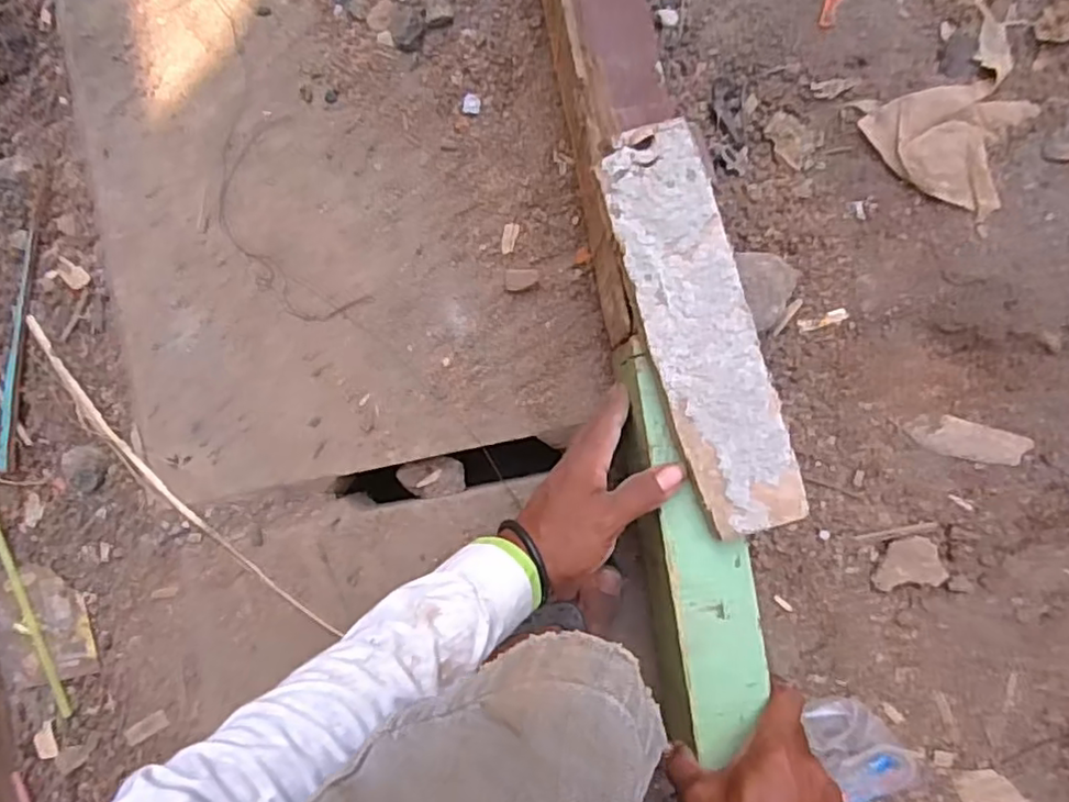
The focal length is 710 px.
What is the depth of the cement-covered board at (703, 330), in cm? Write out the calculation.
Endpoints: (637, 130), (761, 533)
Real span ≈ 26.0 cm
Span in the image = √((761 − 637)² + (533 − 130)²) = 422 px
Depth = focal length × real span / span in the image = 710 × 26.0 / 422 = 43.7 cm
